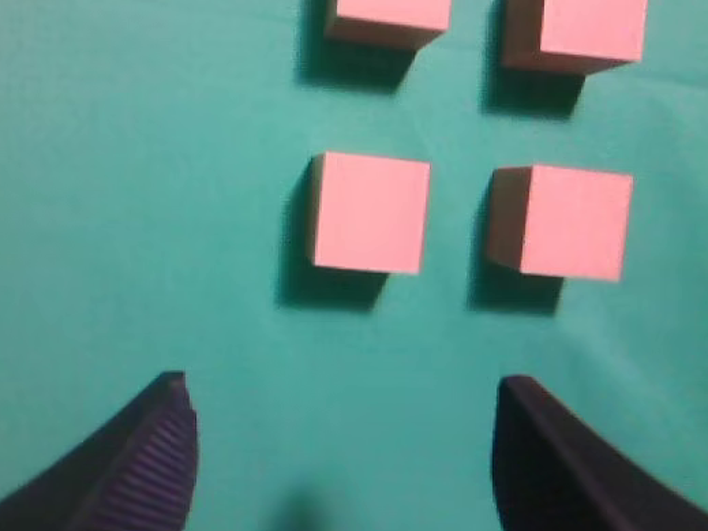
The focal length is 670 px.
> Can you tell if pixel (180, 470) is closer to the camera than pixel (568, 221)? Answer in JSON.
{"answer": true}
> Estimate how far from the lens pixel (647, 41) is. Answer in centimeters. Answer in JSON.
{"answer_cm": 21.6}
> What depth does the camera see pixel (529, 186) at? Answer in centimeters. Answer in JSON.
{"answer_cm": 18.7}
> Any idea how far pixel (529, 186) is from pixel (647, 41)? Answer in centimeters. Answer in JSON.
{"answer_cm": 7.4}
